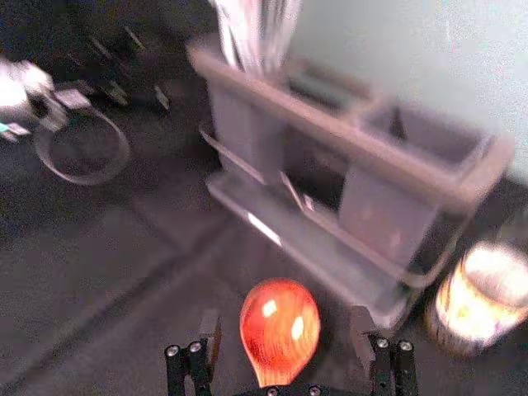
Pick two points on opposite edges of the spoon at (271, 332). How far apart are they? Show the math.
Physical span ≈ 6.1 cm
Opposite edges: (241, 336), (319, 326)
Span in the image = √((319 - 241)² + (336 - 326)²) = 79 px
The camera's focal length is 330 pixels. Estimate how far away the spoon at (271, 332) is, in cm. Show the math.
Depth = focal length · physical span / span in the image = 330 · 6.1 / 79 = 25.5 cm
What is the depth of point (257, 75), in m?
0.230
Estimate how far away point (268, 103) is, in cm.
22.1
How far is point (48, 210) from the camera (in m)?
0.357
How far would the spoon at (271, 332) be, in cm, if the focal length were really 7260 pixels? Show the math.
Depth = focal length · physical span / span in the image = 7260 · 6.1 / 79 = 560.6 cm
